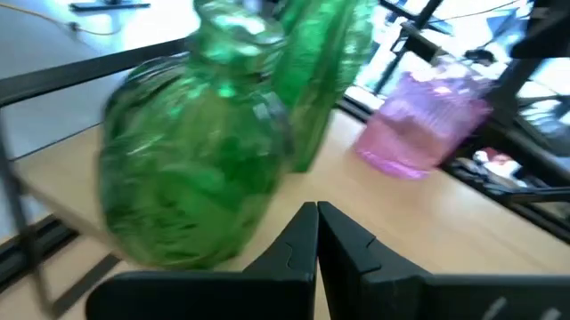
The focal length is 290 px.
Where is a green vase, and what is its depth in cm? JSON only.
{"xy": [194, 156], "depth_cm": 9.0}
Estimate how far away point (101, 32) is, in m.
2.029
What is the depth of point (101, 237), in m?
0.104
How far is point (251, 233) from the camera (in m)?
0.119
